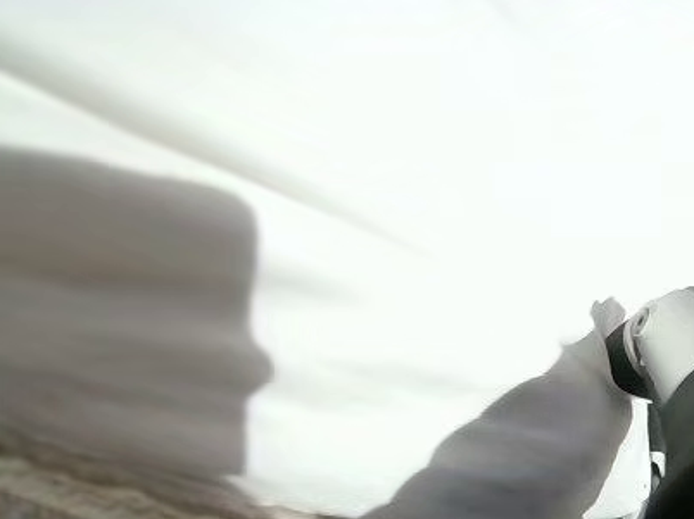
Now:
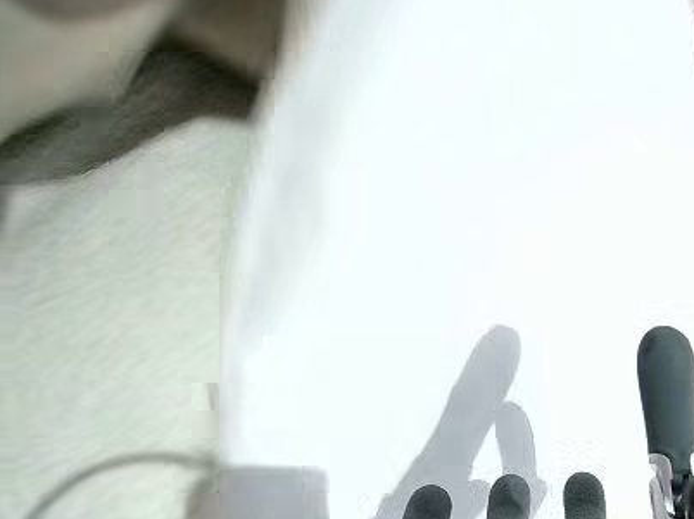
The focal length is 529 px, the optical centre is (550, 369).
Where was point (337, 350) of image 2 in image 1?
out of view
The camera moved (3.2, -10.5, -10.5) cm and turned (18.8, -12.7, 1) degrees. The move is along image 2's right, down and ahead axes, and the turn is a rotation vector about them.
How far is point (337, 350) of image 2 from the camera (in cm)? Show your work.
Same point in image 1: out of view, so can't triangulate
Depth ≈ 22.3 cm
